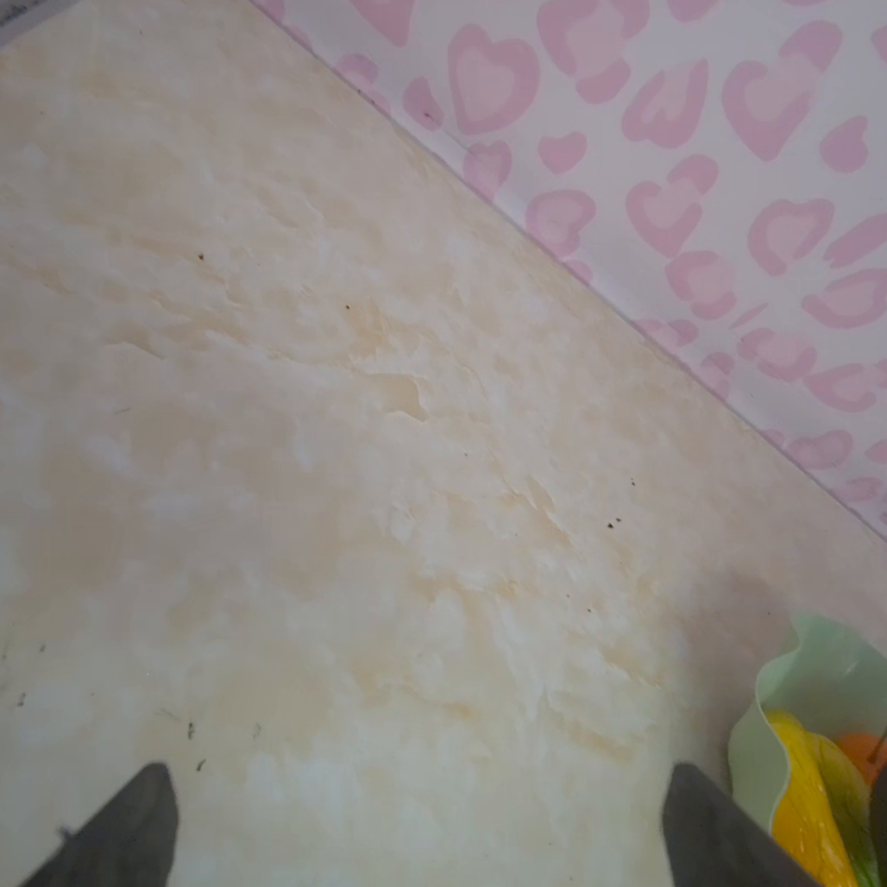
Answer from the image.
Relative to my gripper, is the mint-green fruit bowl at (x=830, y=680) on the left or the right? right
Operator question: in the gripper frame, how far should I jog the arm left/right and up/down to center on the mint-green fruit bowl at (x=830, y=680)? right: 300 mm / down: 226 mm
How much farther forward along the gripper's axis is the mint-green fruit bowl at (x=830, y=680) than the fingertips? around 241 mm
